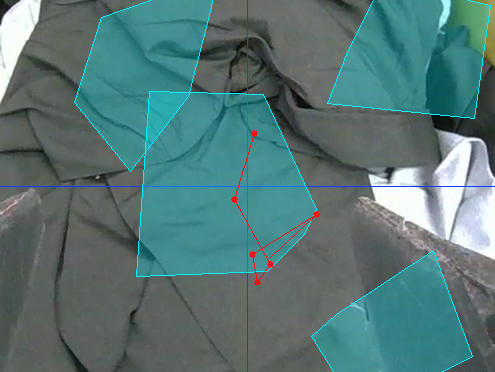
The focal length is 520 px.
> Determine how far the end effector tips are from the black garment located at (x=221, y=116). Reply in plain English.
The gap from the gripper tips to the black garment located at (x=221, y=116) is around 7.5 inches.
